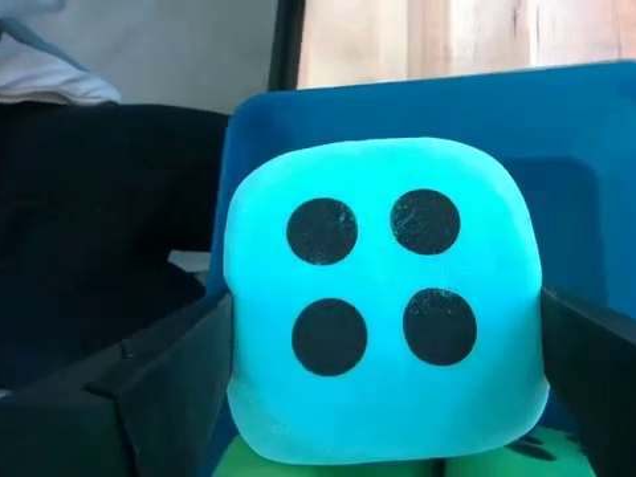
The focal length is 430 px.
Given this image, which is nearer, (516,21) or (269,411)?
(269,411)

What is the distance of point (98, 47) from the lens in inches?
61.60

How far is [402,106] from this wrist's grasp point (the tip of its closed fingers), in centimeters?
11.9

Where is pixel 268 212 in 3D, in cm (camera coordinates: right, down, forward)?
(-1.2, -0.6, 10.6)

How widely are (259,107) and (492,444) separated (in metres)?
0.17

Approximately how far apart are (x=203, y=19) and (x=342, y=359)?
5.205 ft

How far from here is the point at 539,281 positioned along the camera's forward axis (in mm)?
98

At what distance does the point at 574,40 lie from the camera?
227 mm

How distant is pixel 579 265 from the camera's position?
0.20 m

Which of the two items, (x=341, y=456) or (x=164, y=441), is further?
(x=341, y=456)

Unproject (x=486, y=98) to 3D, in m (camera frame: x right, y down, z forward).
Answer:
(0.075, -0.062, 0.184)

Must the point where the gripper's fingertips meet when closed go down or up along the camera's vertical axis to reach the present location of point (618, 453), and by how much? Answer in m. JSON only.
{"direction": "down", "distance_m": 0.021}

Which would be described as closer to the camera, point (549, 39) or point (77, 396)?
point (77, 396)

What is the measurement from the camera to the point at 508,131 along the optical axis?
20.6 cm

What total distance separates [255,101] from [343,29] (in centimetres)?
11.3

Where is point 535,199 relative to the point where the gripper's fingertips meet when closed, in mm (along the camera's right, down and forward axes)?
(95, -38, 109)

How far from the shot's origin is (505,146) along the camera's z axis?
0.716 feet

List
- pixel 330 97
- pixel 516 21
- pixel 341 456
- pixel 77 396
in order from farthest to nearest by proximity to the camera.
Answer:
pixel 516 21 → pixel 330 97 → pixel 341 456 → pixel 77 396

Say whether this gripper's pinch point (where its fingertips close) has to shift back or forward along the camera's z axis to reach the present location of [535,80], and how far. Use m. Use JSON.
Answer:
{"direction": "forward", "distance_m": 0.059}

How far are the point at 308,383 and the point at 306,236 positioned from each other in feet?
0.11

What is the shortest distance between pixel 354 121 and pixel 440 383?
0.488 feet

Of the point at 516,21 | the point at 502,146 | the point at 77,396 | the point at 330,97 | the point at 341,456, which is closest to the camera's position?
the point at 77,396

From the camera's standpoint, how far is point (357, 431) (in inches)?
3.77

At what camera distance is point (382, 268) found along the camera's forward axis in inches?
3.97

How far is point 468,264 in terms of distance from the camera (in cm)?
9.9

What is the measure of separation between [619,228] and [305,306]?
175 millimetres

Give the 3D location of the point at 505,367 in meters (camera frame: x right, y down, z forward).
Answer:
(0.042, 0.029, 0.093)
